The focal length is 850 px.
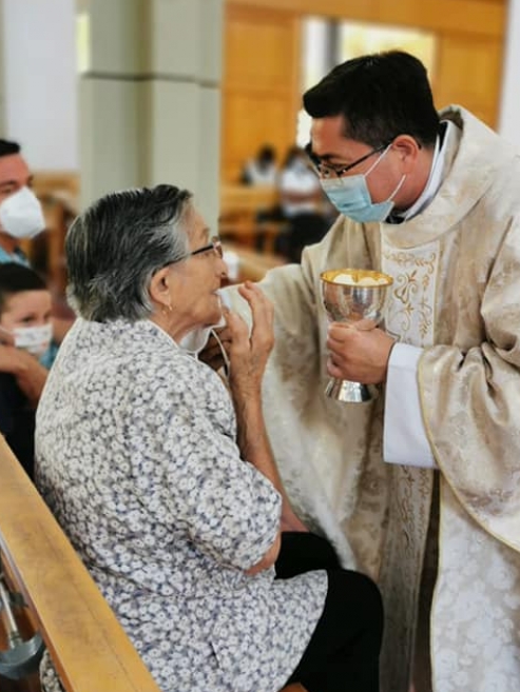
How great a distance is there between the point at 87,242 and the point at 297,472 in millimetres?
899

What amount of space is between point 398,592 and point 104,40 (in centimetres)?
349

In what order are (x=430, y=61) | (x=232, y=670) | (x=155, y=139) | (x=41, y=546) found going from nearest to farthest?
(x=41, y=546)
(x=232, y=670)
(x=155, y=139)
(x=430, y=61)

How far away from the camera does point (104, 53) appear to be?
450 centimetres

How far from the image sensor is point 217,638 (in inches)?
56.5

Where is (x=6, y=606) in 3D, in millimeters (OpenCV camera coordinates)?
(-445, 458, 1553)

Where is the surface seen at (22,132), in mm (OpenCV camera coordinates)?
(-2179, -1971, 7864)

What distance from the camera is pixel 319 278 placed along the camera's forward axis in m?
2.05

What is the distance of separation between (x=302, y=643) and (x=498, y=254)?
805 millimetres

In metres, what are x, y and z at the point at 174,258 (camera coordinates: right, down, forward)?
(-0.14, -0.15, 1.45)

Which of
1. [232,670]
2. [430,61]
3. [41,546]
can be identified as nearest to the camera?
[41,546]

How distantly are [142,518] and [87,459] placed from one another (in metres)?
0.13

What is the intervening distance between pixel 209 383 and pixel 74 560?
32cm

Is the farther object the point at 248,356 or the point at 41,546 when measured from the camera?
the point at 248,356

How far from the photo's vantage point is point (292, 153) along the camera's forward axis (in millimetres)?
8300

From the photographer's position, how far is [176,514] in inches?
50.3

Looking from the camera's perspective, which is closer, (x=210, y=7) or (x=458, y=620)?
(x=458, y=620)

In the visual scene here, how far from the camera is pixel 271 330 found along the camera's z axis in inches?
64.2

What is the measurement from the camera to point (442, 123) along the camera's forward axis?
1.73 meters

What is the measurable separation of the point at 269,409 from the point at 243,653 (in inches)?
27.8

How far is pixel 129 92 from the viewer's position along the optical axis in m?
4.57

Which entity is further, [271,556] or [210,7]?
[210,7]

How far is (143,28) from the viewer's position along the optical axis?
4483 millimetres
